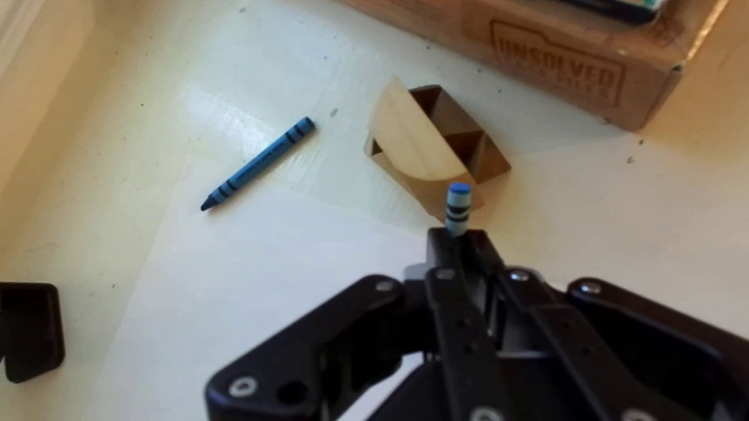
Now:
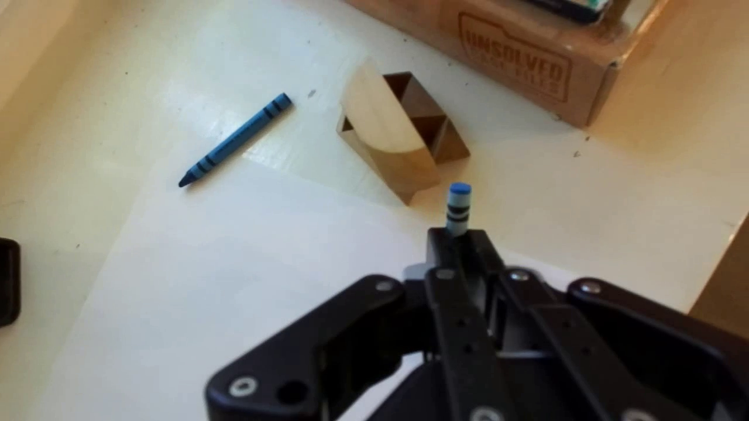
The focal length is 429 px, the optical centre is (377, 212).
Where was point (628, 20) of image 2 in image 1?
[689, 16]
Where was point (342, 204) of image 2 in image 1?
[376, 229]
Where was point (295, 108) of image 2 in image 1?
[318, 131]
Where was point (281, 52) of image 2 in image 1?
[297, 70]
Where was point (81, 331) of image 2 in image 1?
[124, 373]
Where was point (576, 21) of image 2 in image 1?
[628, 23]
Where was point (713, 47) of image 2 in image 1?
out of view
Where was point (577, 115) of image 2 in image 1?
[630, 120]
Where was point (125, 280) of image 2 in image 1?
[162, 319]
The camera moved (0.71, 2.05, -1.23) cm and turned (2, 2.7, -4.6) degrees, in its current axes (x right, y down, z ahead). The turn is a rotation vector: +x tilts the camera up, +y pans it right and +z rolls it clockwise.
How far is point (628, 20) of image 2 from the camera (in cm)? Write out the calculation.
Match in image 1: (689, 16)
Lens distortion: small
Corrected for the turn = (689, 16) rotated by (-2, -2.7, 4.6) degrees = (668, 63)
Parallax in y = 63 − 20 = 43 px
Pixels from centre = 63 − 212 = -149 px
Depth = (focal length × move down − pixels from centre × move ahead) / parallax = (429 × 2.05 − (-149) × (-1.23)) / 43 = (879.45 − 183.27) / 43 = 696.18 / 43 = 16.2 cm
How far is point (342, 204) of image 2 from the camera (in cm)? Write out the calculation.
Match in image 1: (376, 229)
Lens distortion: small
Corrected for the turn = (376, 229) rotated by (-2, -2.7, 4.6) degrees = (354, 243)
Parallax in y = 243 − 204 = 39 px
Pixels from centre = 243 − 212 = 31 px
Depth = (focal length × move down − pixels from centre × move ahead) / parallax = (429 × 2.05 − 31 × (-1.23)) / 39 = (879.45 − (-38.13)) / 39 = 917.58 / 39 = 23.5 cm
